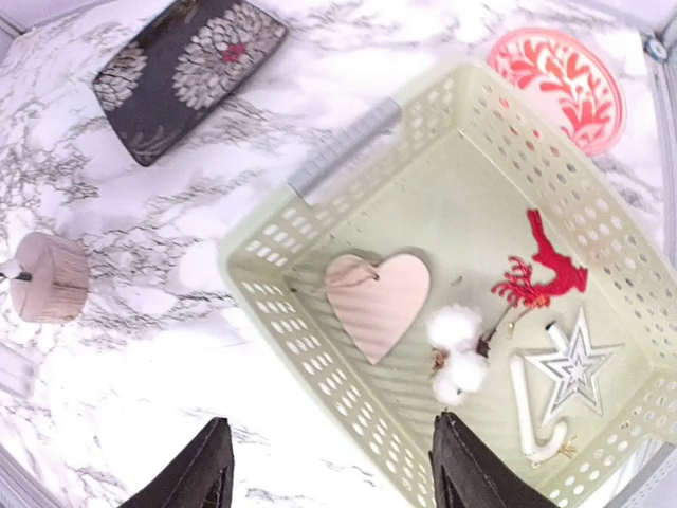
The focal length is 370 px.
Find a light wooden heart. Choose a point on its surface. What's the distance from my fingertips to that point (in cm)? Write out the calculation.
Where the fingertips would meet: pixel (333, 436), depth ≈ 9.4 cm
Light wooden heart: pixel (378, 302), depth ≈ 25.5 cm
Ahead = object depth − fingertip depth = 25.5 − 9.4 = 16.1 cm
Right of the fingertips ≈ 3.3 cm
Down from the fingertips ≈ -1.6 cm
Straight-line distance = √(ahead² + right² + down²) = √(16.1² + 3.3² + (-1.6)²) = 16.5 cm
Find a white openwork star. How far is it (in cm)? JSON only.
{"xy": [571, 365], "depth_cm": 22.2}
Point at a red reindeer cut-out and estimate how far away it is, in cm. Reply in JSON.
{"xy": [561, 277], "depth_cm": 23.8}
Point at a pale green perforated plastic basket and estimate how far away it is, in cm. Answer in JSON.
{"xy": [307, 349], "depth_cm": 22.0}
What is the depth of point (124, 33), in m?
0.390
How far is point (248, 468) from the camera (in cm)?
26.1
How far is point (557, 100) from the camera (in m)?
0.246
